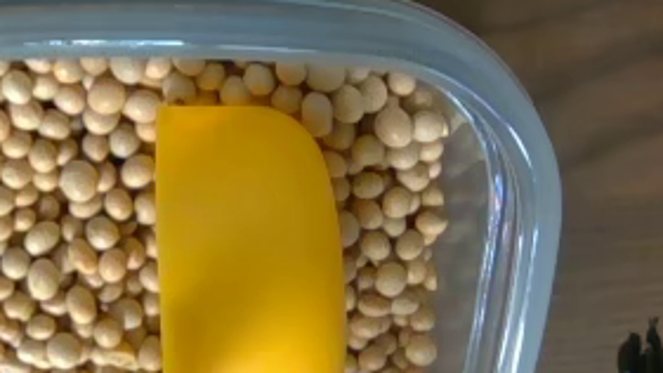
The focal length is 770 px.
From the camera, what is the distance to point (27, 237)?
0.483 ft

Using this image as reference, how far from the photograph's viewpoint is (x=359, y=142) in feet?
0.490

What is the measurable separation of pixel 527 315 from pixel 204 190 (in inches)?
2.52

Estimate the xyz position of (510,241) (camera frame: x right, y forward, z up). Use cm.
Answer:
(3.1, 14.5, -1.0)

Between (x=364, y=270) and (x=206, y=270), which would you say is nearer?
(x=206, y=270)

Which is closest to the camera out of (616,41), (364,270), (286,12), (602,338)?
(286,12)

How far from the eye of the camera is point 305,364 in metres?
0.137

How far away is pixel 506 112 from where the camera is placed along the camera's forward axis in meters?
0.131

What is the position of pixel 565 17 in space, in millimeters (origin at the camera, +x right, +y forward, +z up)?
(57, 201, 42)

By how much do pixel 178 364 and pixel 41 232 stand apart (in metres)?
0.042

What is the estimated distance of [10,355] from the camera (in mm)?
156

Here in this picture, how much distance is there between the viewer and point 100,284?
6.08 inches

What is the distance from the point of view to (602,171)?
22.2 cm

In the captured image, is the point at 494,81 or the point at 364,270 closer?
the point at 494,81

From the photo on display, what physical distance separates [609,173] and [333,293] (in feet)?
0.375

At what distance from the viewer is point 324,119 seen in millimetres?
144

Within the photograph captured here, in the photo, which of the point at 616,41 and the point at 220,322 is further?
the point at 616,41

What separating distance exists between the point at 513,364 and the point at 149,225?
76 mm

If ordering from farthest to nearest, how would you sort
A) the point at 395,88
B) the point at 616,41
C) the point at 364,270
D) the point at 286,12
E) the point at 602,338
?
the point at 602,338
the point at 616,41
the point at 364,270
the point at 395,88
the point at 286,12

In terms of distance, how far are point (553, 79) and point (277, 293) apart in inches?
4.29

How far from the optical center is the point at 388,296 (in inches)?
6.53

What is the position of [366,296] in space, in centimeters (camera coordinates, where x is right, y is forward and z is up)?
(0.7, 16.7, -2.3)
